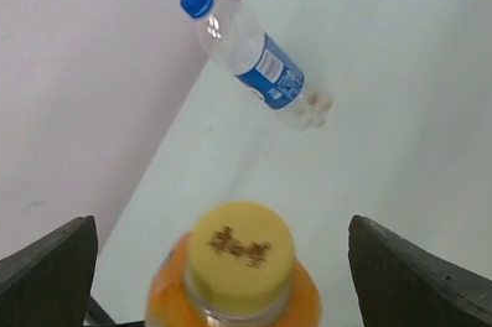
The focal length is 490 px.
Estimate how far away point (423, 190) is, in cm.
48.2
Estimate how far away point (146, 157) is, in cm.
89.1
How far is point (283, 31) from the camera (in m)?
0.743
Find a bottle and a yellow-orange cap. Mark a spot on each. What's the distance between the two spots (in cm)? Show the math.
Bottle: at (232, 35), depth ≈ 49.8 cm
Yellow-orange cap: at (242, 257), depth ≈ 13.2 cm
Gap across the image ≈ 16.5 cm
Depth gap = 49.8 - 13.2 = 36.6 cm
Straight-line distance = √(gap across the image² + depth gap²) = √(16.5² + 36.6²) = 40.1 cm
